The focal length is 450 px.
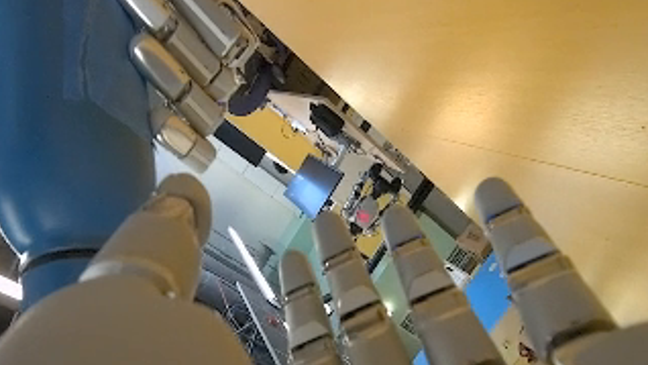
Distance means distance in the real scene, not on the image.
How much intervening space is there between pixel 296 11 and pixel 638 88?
1.825 ft

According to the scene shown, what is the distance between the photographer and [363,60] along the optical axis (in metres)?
0.846

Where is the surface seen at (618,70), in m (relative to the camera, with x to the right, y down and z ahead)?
(0.254, -0.083, 0.449)

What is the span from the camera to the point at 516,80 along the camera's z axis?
575 mm

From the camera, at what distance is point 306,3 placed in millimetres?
795

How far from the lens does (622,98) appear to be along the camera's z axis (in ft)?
1.571

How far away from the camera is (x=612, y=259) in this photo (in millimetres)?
847

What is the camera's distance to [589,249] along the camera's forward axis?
0.882 m

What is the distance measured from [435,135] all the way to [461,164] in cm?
8.9

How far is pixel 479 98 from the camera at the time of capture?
26.74 inches

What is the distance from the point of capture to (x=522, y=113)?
630 mm

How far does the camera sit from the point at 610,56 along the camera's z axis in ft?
1.444

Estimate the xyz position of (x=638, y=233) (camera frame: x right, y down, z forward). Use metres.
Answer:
(0.442, 0.074, 0.690)

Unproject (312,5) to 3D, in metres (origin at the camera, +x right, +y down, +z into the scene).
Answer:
(-0.024, -0.250, 0.787)
